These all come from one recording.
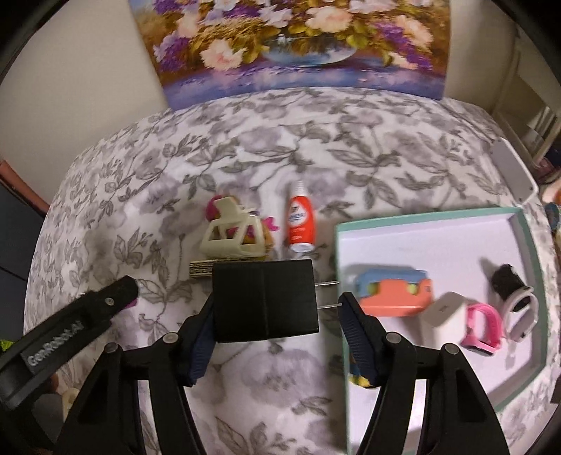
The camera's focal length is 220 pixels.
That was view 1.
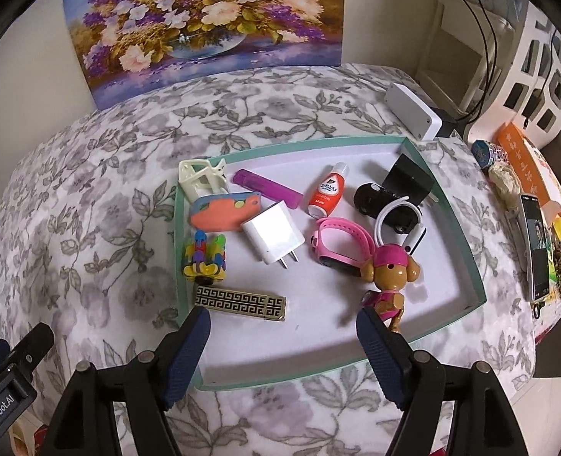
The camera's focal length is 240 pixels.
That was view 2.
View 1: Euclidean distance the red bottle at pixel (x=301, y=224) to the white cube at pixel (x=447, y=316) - 6.0 inches.
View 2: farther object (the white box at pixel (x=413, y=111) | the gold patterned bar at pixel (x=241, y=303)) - The white box.
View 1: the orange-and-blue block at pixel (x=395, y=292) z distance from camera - 6.1 inches.
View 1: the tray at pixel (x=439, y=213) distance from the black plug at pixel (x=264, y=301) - 7.3 inches.
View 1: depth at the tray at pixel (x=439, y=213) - 6.7 inches.
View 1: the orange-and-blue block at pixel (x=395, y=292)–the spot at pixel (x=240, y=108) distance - 14.2 inches.
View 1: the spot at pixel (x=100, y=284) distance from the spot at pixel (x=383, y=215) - 15.1 inches.
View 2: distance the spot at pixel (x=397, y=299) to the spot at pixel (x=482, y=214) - 9.4 inches.
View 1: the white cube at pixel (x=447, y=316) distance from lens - 4.7 inches.
